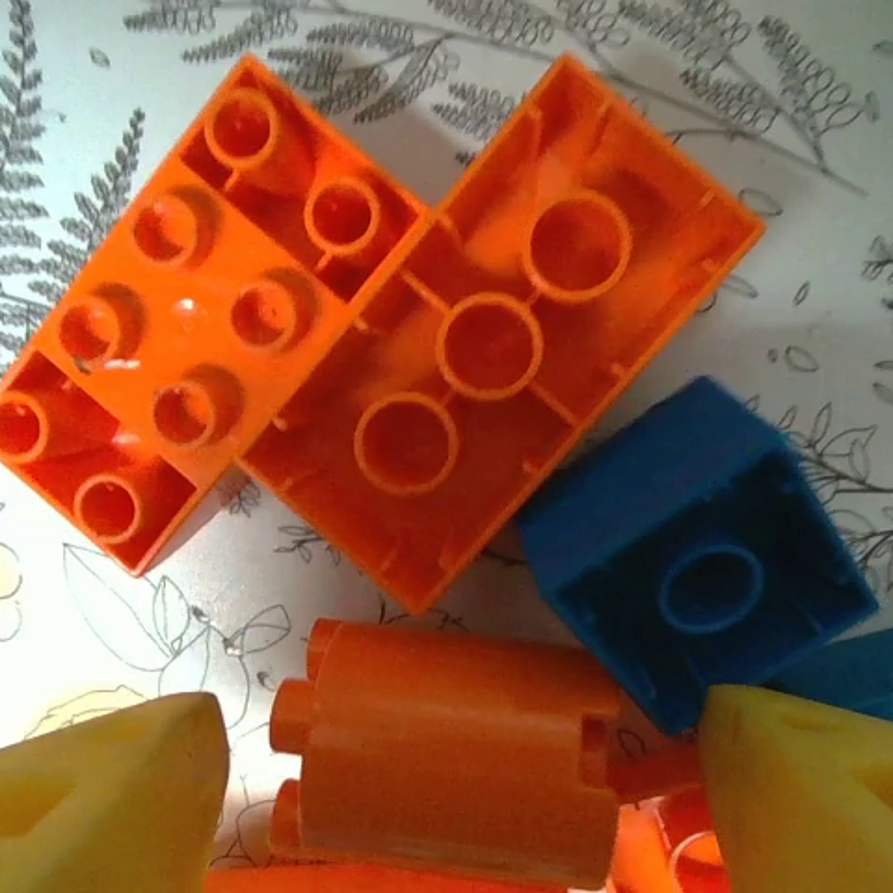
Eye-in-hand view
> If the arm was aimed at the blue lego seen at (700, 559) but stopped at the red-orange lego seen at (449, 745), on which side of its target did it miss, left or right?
left
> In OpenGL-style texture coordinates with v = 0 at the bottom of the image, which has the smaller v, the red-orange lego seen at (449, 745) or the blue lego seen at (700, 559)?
the red-orange lego
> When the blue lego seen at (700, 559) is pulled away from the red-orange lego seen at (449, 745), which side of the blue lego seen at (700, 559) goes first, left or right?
right
